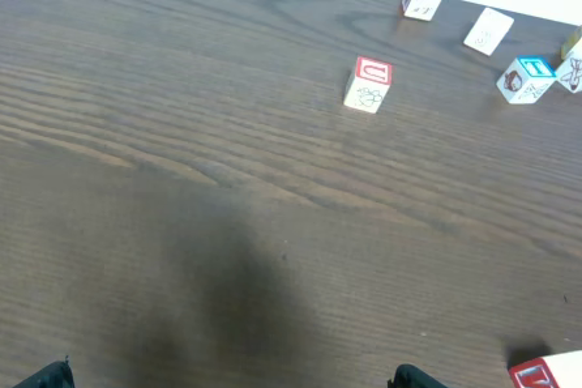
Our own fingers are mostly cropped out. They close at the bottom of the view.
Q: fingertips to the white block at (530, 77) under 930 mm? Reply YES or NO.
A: YES
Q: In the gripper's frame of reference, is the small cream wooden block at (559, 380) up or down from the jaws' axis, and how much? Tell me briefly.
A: It's 98 mm down in the gripper's frame.
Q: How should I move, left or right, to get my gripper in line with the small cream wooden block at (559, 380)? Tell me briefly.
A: Hmm, right.
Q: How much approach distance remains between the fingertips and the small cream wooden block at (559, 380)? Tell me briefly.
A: 99 mm in the pointing direction.
